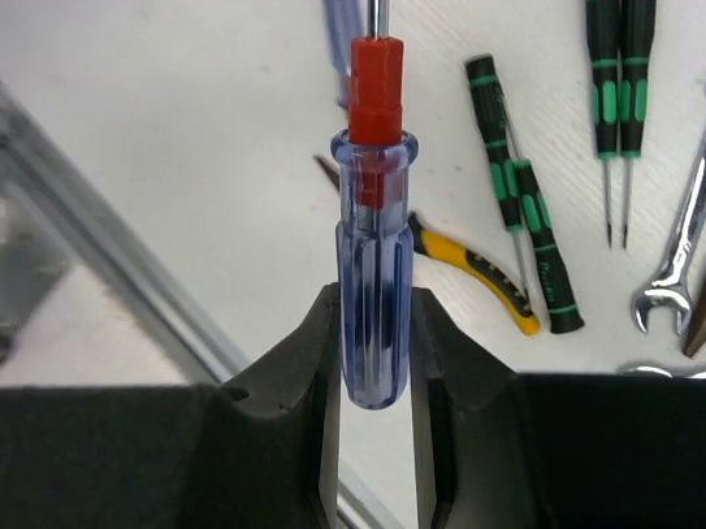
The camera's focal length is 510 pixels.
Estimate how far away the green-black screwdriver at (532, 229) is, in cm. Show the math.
Actual size ≈ 15.6 cm
Endpoints: (471, 60), (569, 331)
Apparent size = sqrt((569 - 471)^2 + (331 - 60)^2) = 288 px
Distance = focal length * actual size / apparent size = 510 * 15.6 / 288 = 27.6 cm
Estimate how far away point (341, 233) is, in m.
0.120
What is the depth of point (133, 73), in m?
0.336
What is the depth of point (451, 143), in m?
0.295
